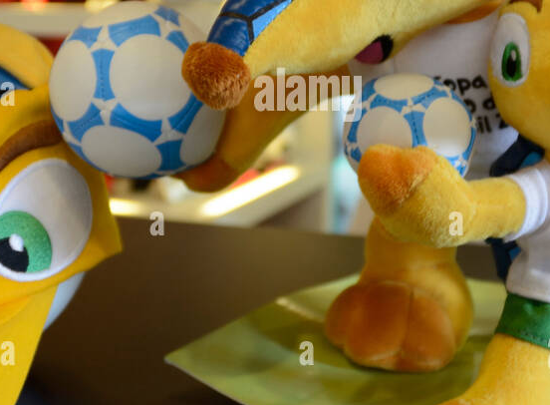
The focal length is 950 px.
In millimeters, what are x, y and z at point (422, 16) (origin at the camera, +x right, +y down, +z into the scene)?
(78, -98, 494)

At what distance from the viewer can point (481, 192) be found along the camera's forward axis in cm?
47

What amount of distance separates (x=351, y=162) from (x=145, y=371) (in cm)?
25

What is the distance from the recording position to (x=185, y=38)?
1.73 feet

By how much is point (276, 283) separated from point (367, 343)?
240 millimetres

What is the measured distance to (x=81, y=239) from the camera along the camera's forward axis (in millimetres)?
583

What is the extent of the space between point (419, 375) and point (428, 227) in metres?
0.21

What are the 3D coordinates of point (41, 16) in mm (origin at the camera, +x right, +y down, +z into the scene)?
(-459, -366, 1871)

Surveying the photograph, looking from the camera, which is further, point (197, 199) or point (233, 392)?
point (197, 199)

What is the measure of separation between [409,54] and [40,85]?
217mm

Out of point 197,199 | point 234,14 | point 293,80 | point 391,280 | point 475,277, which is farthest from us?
point 197,199

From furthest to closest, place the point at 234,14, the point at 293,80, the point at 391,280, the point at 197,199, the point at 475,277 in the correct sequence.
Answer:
the point at 197,199 → the point at 475,277 → the point at 391,280 → the point at 293,80 → the point at 234,14

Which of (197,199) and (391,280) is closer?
(391,280)

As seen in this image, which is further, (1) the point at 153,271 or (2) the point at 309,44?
(1) the point at 153,271

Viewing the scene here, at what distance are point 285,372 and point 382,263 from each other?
103mm

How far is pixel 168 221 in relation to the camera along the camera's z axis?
1.08 meters

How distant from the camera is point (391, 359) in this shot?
0.64m

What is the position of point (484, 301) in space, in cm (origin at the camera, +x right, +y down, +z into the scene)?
(18, 8, 80)

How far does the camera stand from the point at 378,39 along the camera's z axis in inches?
21.2

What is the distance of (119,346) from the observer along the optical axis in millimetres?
702

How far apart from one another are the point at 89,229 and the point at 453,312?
0.25m

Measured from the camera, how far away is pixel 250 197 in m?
1.94

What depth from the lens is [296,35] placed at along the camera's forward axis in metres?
0.46
